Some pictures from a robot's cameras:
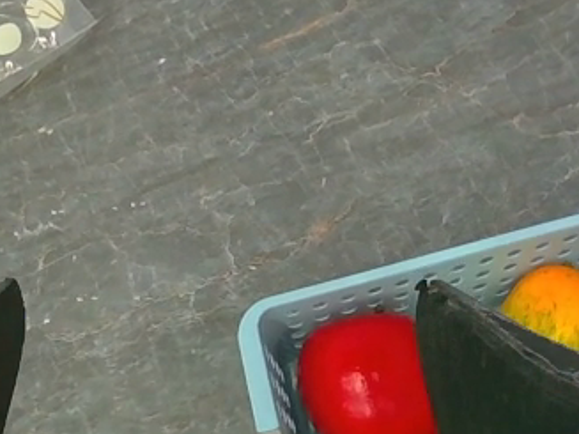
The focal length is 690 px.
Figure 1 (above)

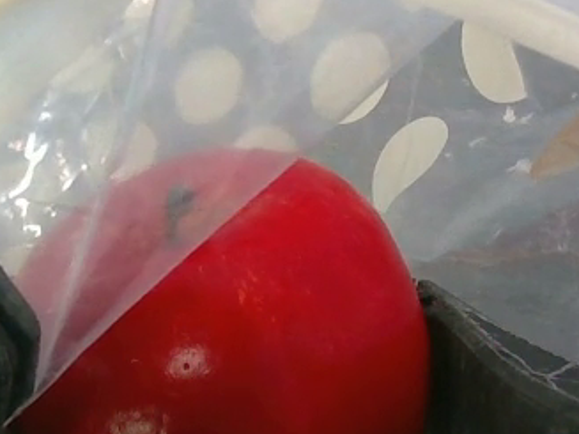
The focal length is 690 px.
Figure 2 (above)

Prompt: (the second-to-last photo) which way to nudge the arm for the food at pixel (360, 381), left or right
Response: Right

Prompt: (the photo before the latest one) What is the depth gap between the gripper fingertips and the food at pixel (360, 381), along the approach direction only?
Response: Approximately 66 millimetres

